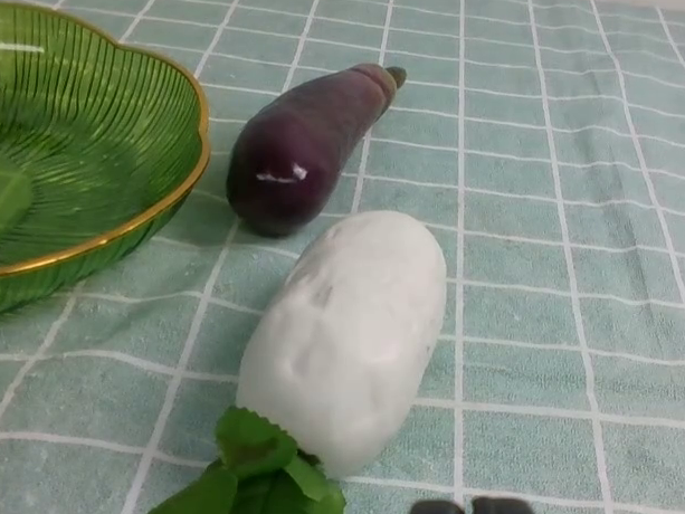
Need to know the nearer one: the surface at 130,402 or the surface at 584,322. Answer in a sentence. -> I'd say the surface at 130,402.
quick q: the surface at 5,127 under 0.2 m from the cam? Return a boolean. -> False
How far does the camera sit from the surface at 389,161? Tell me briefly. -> Close to 0.50 m.
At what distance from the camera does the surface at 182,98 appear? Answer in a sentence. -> I'd estimate 0.46 m.
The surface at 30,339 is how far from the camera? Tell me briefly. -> 0.36 m, roughly.
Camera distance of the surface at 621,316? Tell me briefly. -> About 0.40 m.
